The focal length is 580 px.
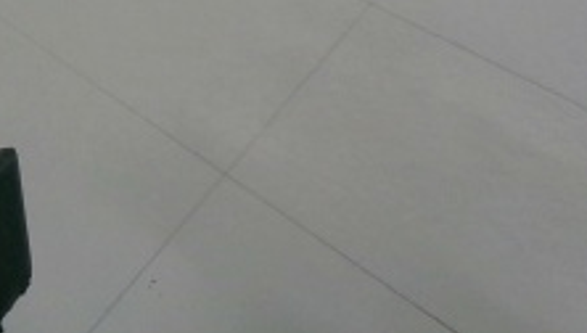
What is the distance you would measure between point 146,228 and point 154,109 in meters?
0.048

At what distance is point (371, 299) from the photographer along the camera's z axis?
0.183m

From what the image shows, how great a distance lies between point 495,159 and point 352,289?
6.7 centimetres

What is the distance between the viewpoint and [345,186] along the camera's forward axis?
0.199m

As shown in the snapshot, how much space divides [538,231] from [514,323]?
0.102 feet

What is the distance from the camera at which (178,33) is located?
9.11 inches

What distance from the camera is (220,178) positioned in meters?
0.203

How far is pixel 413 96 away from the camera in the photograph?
21.3cm

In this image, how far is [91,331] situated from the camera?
0.182 m

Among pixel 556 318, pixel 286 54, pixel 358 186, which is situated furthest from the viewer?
pixel 286 54

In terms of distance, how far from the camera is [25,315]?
0.607ft

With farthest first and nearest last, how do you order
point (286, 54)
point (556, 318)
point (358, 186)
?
point (286, 54) → point (358, 186) → point (556, 318)

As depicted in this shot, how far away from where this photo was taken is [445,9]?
0.751 feet

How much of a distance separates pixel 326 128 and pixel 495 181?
6.0 centimetres

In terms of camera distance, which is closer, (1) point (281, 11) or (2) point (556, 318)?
(2) point (556, 318)

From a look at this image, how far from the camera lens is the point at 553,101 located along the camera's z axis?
8.22 inches

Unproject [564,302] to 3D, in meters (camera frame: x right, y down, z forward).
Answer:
(0.081, 0.041, 0.180)

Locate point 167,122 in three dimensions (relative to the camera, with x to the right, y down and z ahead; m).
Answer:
(-0.048, -0.017, 0.214)

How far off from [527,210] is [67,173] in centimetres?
16.0

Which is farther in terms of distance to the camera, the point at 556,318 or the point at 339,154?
the point at 339,154

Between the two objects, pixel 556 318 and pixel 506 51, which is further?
pixel 506 51

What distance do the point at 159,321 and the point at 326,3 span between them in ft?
0.454

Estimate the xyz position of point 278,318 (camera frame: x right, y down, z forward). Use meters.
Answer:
(-0.005, 0.047, 0.181)
